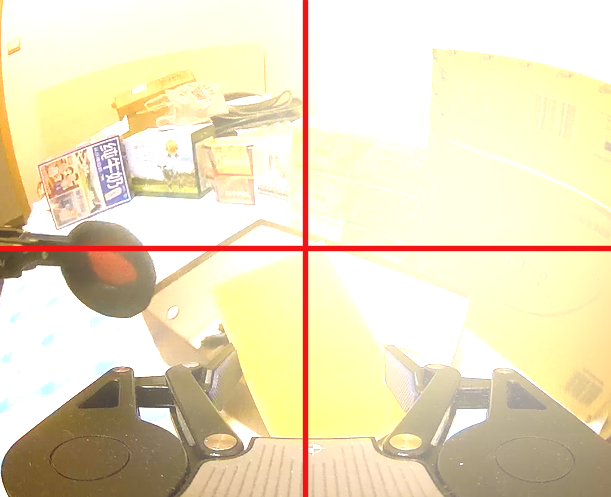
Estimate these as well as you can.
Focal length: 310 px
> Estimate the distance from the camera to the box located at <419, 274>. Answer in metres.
0.389 m
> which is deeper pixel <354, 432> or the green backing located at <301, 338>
the green backing located at <301, 338>
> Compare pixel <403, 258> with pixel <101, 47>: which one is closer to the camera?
pixel <403, 258>
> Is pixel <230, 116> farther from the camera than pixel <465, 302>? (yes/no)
yes
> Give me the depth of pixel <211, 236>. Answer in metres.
0.705 m
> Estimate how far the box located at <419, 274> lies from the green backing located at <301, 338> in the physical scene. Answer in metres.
0.297 m
